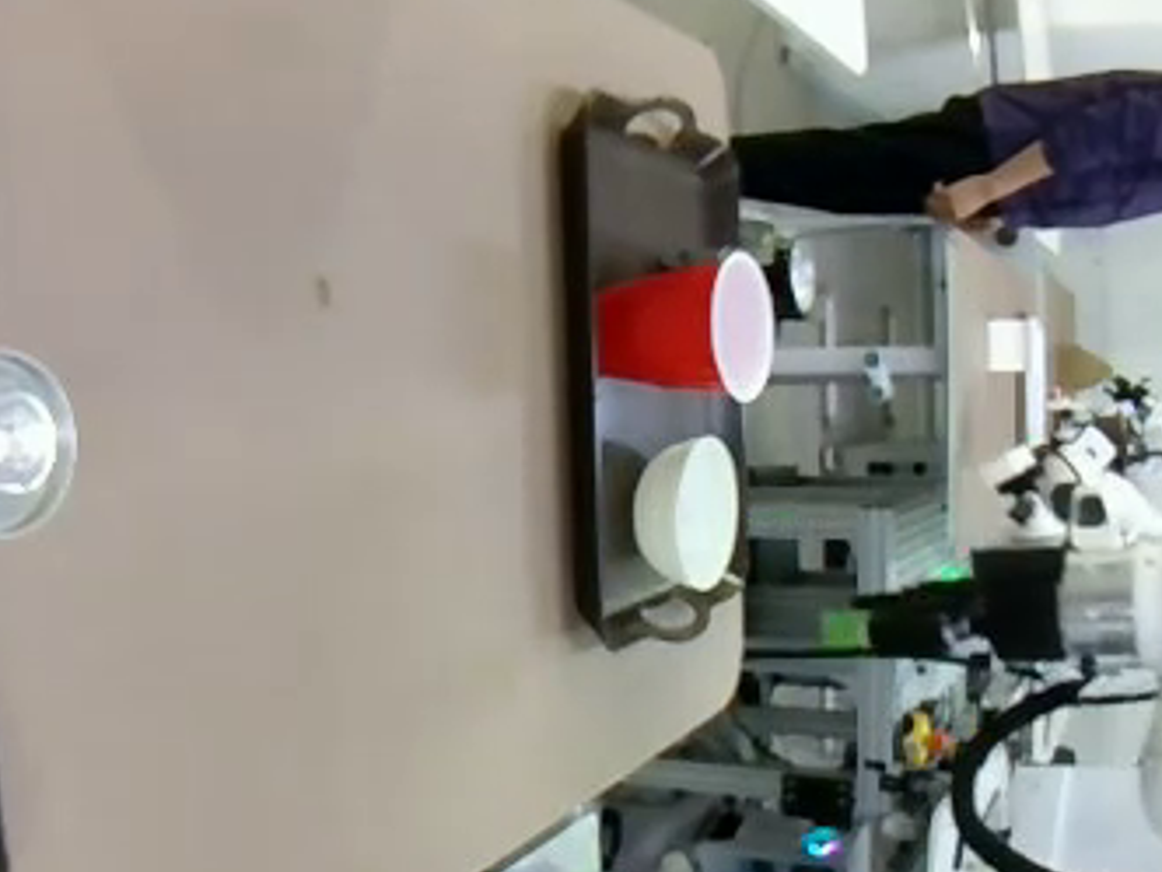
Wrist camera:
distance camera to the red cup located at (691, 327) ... 94.0 cm
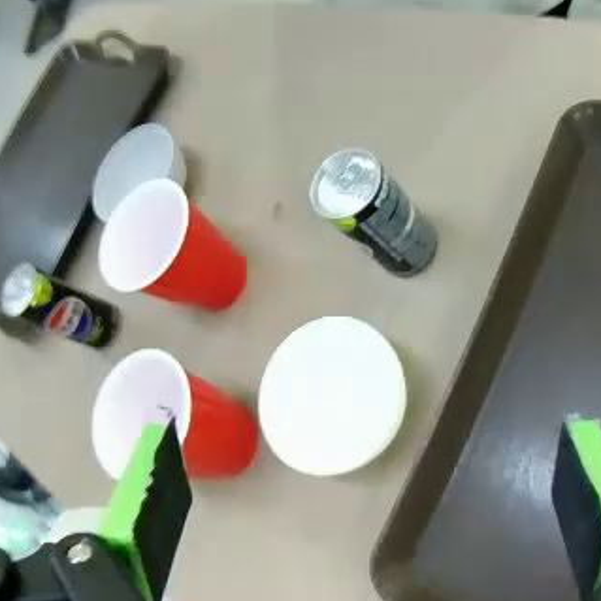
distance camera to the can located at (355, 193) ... 44.5 cm
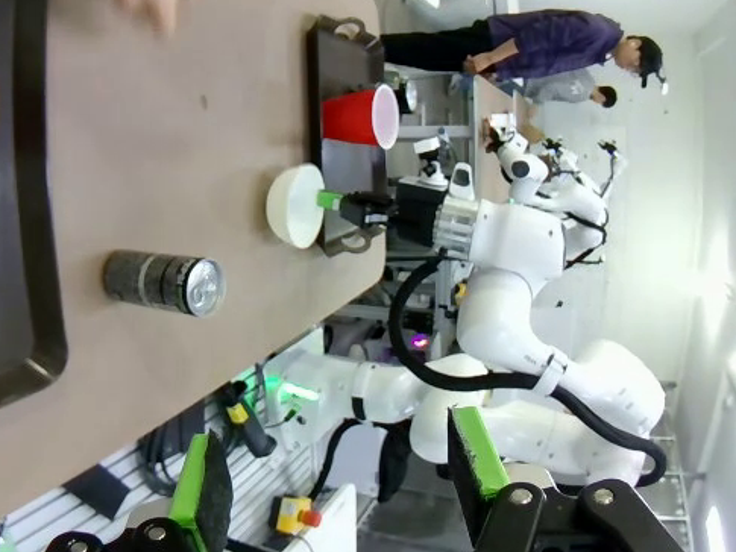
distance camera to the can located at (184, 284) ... 49.8 cm
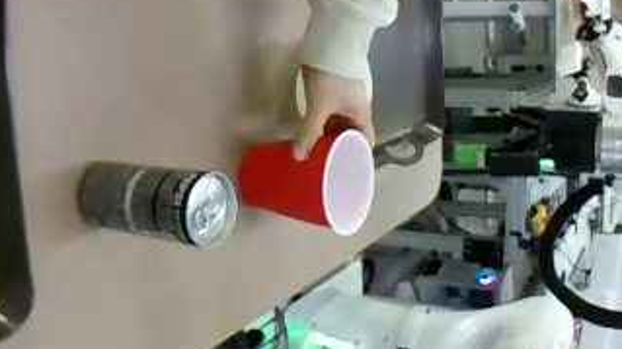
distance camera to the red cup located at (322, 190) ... 69.8 cm
